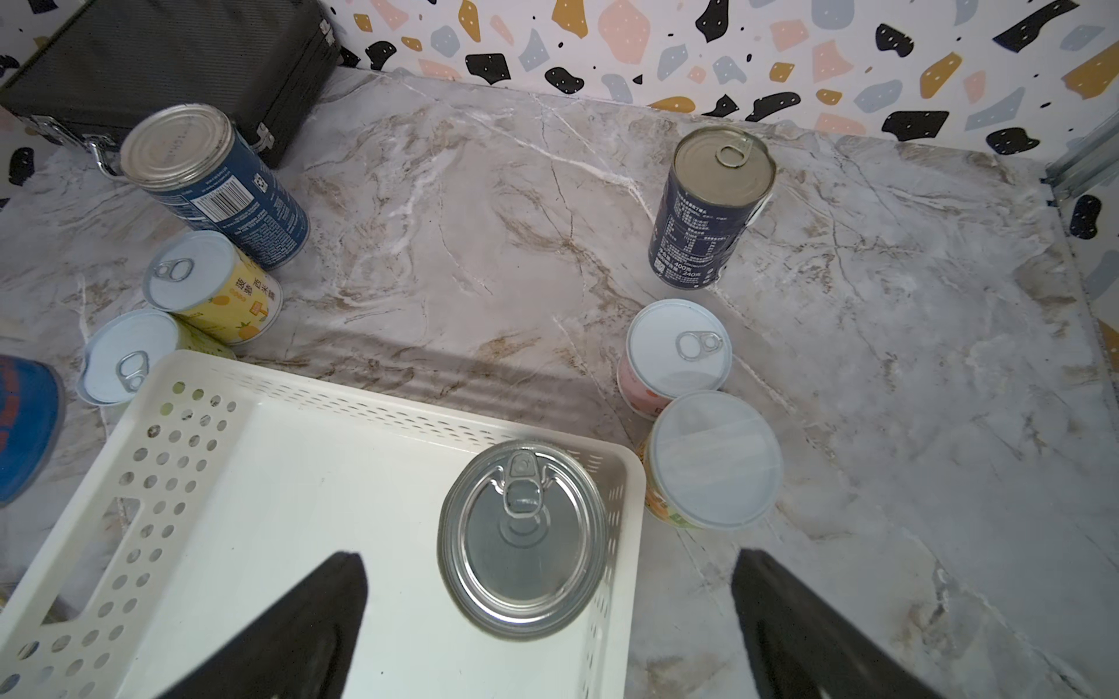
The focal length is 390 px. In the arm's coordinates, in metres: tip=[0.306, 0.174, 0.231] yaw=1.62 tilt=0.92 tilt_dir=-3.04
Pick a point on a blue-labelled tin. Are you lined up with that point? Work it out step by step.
Blue-labelled tin: at (523, 540)
Spot straight below the gripper: (567, 563)
Gap right in the picture ≈ -0.022 m
Gap up in the picture ≈ 0.009 m
Picture right, in the arm's axes = (cos(yaw), sin(yaw)) = (cos(1.62), sin(1.62)) = (-0.049, 0.999)
Picture up, in the arm's axes = (-sin(yaw), cos(yaw)) = (-0.999, -0.049)
Move = gap right × picture right + gap up × picture up = -0.022 × (-0.049, 0.999) + 0.009 × (-0.999, -0.049) = (-0.008, -0.022) m
Goal = tip + move = (0.306, 0.174) + (-0.008, -0.022) = (0.298, 0.152) m
Distance to move = √((-0.008)² + (-0.022)²) = 0.023 m
Lined up (within 0.02 m)? 0.023 ≥ 0.02, so no
